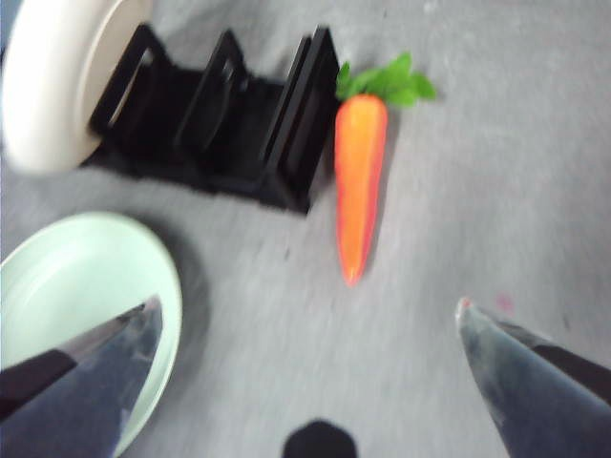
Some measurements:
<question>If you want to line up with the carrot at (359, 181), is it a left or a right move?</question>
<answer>right</answer>
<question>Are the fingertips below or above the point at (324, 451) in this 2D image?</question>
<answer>above</answer>
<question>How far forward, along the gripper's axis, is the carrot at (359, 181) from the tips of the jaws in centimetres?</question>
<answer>19.2 cm</answer>
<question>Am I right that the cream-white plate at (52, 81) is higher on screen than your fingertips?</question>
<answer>yes</answer>
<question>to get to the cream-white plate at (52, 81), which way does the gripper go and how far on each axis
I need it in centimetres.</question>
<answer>16.5 cm left, then 6.0 cm up, then 17.5 cm forward</answer>
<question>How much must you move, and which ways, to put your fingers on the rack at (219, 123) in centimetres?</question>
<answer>7.9 cm left, then 2.3 cm up, then 25.6 cm forward</answer>
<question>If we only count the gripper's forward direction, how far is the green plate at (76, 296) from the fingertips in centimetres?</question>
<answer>20.7 cm</answer>
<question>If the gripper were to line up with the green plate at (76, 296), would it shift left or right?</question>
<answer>left</answer>
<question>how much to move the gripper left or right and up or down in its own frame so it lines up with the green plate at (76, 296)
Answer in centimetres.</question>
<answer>20.0 cm left, then 11.5 cm down</answer>
